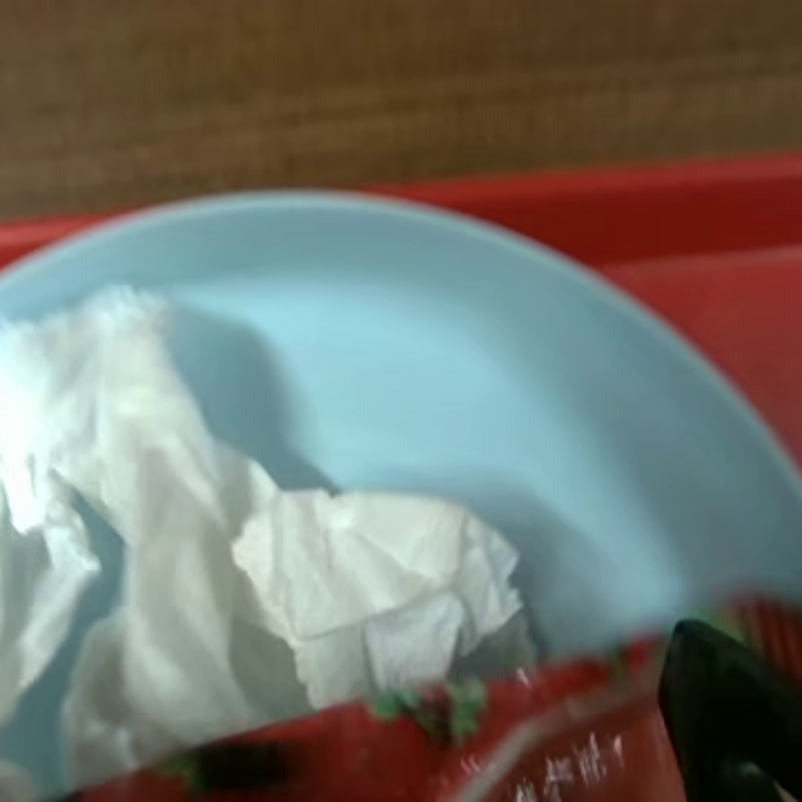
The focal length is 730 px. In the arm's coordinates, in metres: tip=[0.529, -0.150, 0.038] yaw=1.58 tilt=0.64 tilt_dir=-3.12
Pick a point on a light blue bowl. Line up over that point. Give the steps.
Light blue bowl: at (411, 357)
Spot straight below the gripper: (315, 631)
Gap right in the picture ≈ 0.017 m
Gap up in the picture ≈ 0.051 m
Picture right, in the arm's axes = (cos(yaw), sin(yaw)) = (cos(1.58), sin(1.58)) = (-0.009, 1.000)
Picture up, in the arm's axes = (-sin(yaw), cos(yaw)) = (-1.000, -0.009)
Move = gap right · picture right + gap up · picture up = 0.017 · (-0.009, 1.000) + 0.051 · (-1.000, -0.009) = (-0.051, 0.017) m
New position = tip + move = (0.529, -0.150) + (-0.051, 0.017) = (0.478, -0.133) m
Distance to move = √((-0.051)² + 0.017²) = 0.054 m
Already lined up (within 0.02 m)? 0.054 ≥ 0.02, so no
